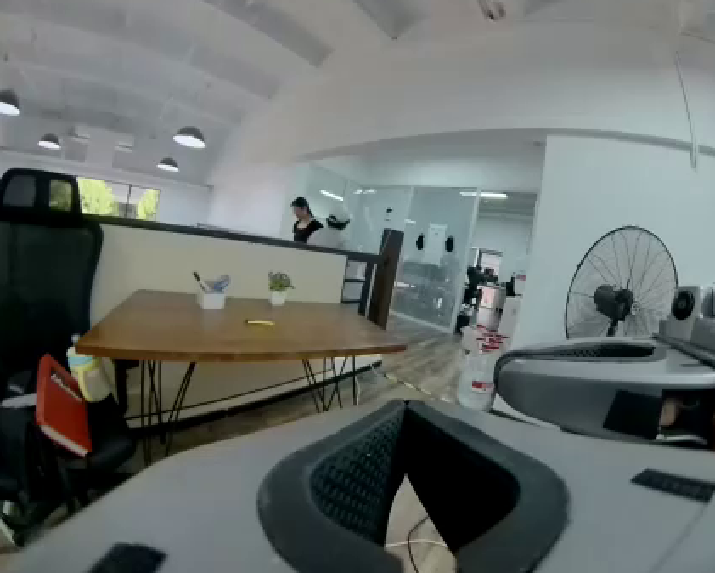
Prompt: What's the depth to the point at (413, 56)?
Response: 203.3 centimeters

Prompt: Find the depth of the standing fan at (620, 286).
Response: 91.0 centimeters

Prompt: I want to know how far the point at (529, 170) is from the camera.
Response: 280.6 centimeters

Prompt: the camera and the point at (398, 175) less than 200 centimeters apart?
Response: no

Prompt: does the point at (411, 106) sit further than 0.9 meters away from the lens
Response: yes

